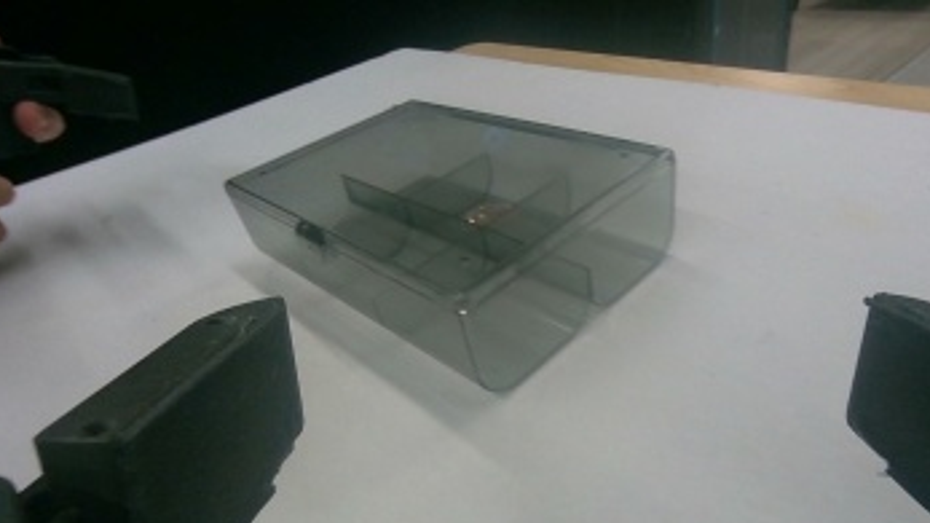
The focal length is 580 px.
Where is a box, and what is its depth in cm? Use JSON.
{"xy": [422, 226], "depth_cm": 29.5}
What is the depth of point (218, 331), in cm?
8.0
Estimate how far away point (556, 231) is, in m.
0.20
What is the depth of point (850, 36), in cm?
263.0
